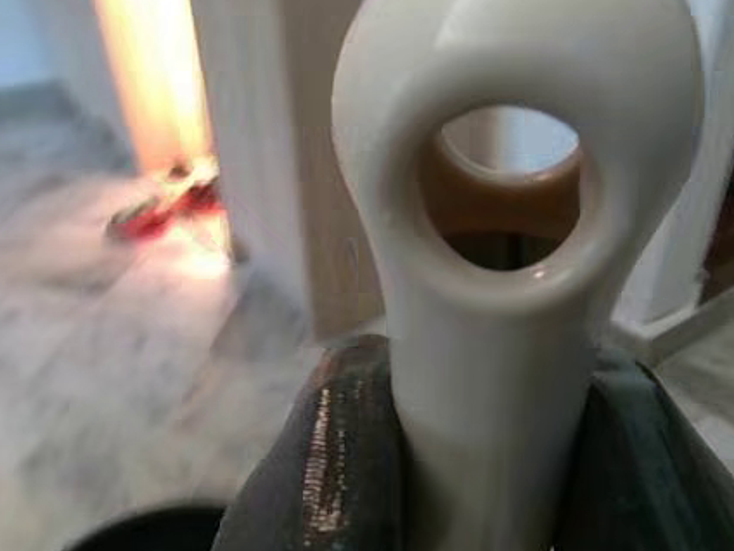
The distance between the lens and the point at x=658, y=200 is 0.062 m.
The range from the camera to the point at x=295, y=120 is 1.112 m.
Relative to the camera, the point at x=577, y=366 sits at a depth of 0.067 m.
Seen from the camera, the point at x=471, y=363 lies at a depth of 0.064 m.
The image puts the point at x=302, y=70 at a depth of 1.078 m.
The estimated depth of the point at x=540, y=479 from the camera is 0.076 m.
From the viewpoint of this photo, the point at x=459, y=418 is 0.069 m away.
